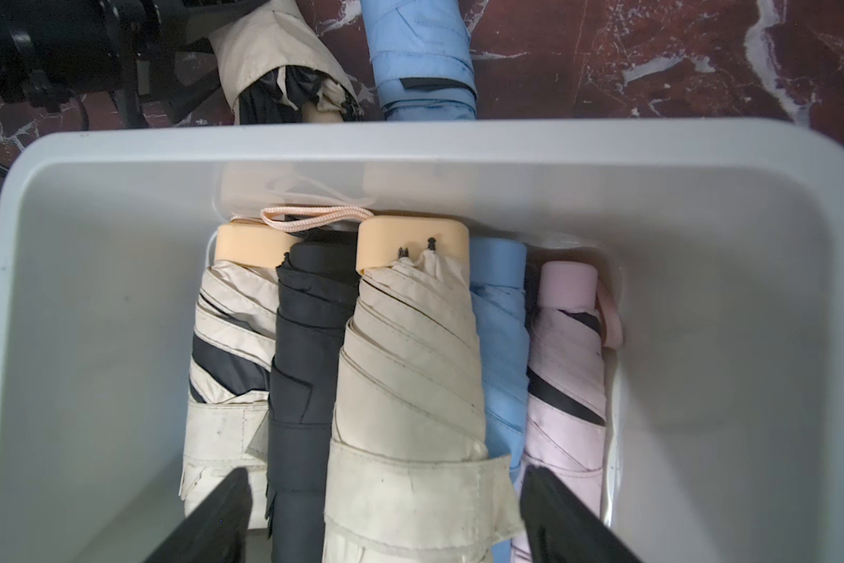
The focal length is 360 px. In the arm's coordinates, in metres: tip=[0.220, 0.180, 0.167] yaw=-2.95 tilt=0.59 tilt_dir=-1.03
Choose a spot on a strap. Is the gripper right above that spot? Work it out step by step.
Strap: at (412, 496)
Spot straight below the gripper: (413, 438)
Error right in the image: about -0.001 m
Error up in the image: about -0.019 m
Image right, in the arm's axes = (cos(yaw), sin(yaw)) = (cos(-2.95), sin(-2.95)) = (-0.982, -0.190)
Image up, in the arm's axes = (-sin(yaw), cos(yaw)) = (0.190, -0.982)
Move = error right * image right + error up * image up = -0.001 * (-0.982, -0.190) + (-0.019) * (0.190, -0.982) = (-0.003, 0.019) m
Goal = tip + move = (0.220, 0.180) + (-0.003, 0.019) = (0.217, 0.199) m
Distance to move = sqrt((-0.003)^2 + 0.019^2) = 0.019 m
Lined up (within 0.02 m)? 0.019 < 0.02, so yes
